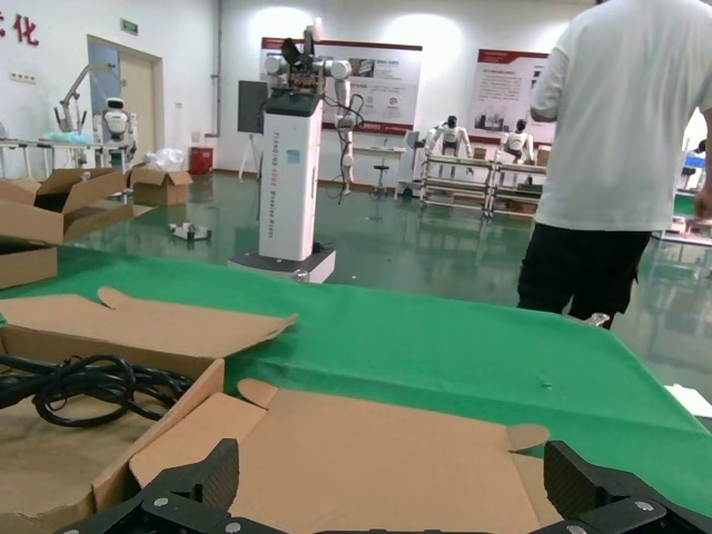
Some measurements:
**Question:** How far is it from the person seen at [617, 146] over to point [120, 329]? Measure in feet.
**Answer:** distance from the person seen at [617, 146] to point [120, 329] is roughly 4.3 ft

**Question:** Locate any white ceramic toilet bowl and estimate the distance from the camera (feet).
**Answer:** I can't find the white ceramic toilet bowl in this picture.

**Question:** Could you check which is nearer to the camera, point [102, 378] or point [253, 88]?
**Answer:** Of point [102, 378] and point [253, 88], the shallower in depth is point [102, 378].

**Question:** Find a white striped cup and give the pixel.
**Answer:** I can't see the white striped cup here.

**Question:** From the camera's point of view, is point [127, 100] more than 30 ft away?
**Answer:** nope

